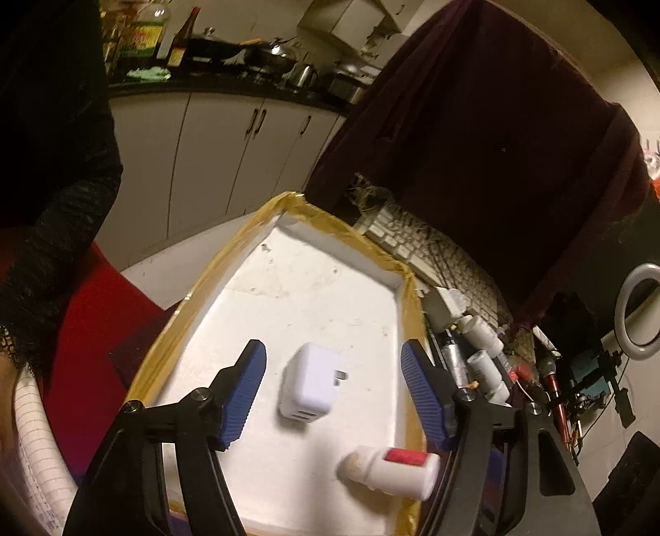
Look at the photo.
Looking through the camera, the white tray seen at (289,231) is about 286mm away.
A string stretched from the white bottle seen at (392,470) to the white tray seen at (289,231) would measure 255mm.
The real-world distance between the white plug adapter seen at (307,386) and pixel (356,156) is approximately 304mm.
The camera is separated from the white plug adapter seen at (307,386) by 137mm.
